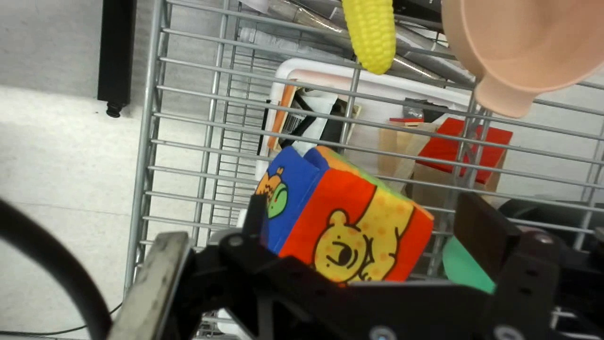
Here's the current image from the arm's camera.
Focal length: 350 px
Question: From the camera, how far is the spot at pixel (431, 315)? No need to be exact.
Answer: 0.08 metres.

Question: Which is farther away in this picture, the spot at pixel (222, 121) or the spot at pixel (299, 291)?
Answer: The spot at pixel (222, 121).

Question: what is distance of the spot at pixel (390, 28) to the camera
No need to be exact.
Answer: 0.23 metres.

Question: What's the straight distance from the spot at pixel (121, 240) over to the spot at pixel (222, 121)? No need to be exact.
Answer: 0.45 metres.

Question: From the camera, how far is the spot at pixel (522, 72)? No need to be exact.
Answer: 0.23 metres.

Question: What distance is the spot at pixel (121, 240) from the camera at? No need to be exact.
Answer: 0.97 metres.

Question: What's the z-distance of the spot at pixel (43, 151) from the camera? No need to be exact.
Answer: 0.90 metres.

